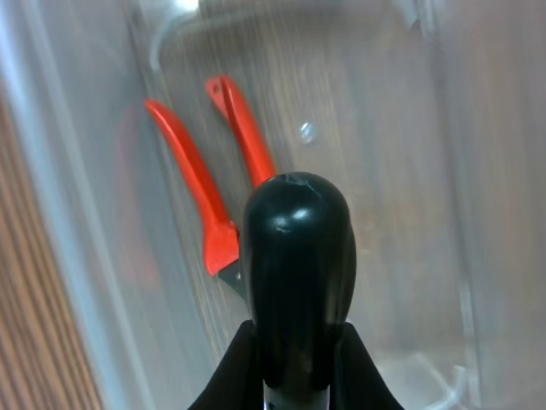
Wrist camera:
How much distance separates the camera from the spot at pixel (x=286, y=363) (centimetres)?
Answer:
about 7.6 centimetres
How much distance separates the camera from the spot at pixel (x=296, y=377) (centimetres)?
Answer:
about 7.7 centimetres
How much distance separates the camera from the spot at pixel (x=524, y=133) (centimetres)?
Answer:
about 21.8 centimetres
How much distance separates the camera from the spot at pixel (x=296, y=243) (centimetres)?
Answer:
about 6.6 centimetres
